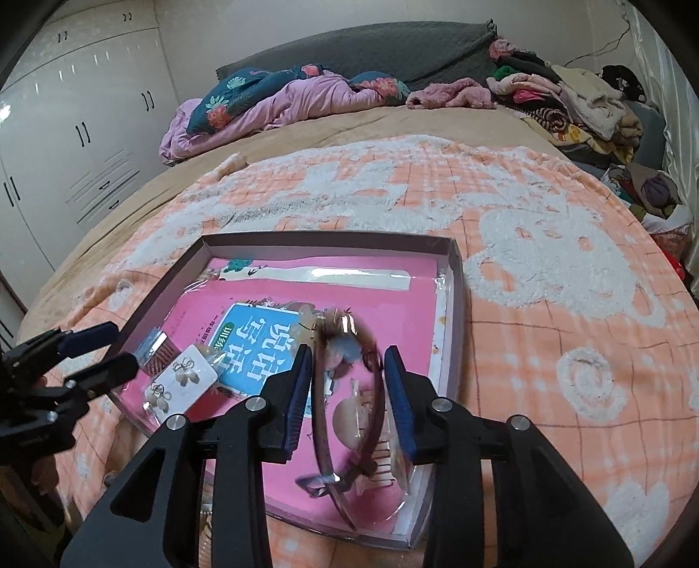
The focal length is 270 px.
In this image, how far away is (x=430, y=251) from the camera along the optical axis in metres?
0.231

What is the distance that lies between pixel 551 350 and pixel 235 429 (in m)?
0.209

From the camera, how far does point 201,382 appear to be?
16.7cm

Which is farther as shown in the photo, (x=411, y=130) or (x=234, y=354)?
(x=411, y=130)

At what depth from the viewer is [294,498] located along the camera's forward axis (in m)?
0.123

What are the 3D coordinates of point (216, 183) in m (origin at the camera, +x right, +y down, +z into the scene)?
(-0.342, -0.271, 0.606)

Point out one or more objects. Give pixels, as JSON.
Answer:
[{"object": "clear plastic packet", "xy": [351, 422]}]

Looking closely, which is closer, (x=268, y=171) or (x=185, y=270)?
(x=185, y=270)

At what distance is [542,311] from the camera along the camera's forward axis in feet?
0.603

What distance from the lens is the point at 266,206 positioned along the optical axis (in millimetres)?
408

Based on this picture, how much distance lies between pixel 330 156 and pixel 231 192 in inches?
9.21

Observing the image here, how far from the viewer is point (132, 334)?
217mm

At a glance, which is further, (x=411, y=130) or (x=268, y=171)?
(x=411, y=130)

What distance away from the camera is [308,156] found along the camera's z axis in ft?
1.950

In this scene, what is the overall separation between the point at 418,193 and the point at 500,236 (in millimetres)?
148

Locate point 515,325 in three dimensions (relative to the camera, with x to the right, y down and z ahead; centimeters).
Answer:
(13.3, 3.1, 18.0)

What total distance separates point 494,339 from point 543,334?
46 mm

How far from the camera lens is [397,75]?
1331mm
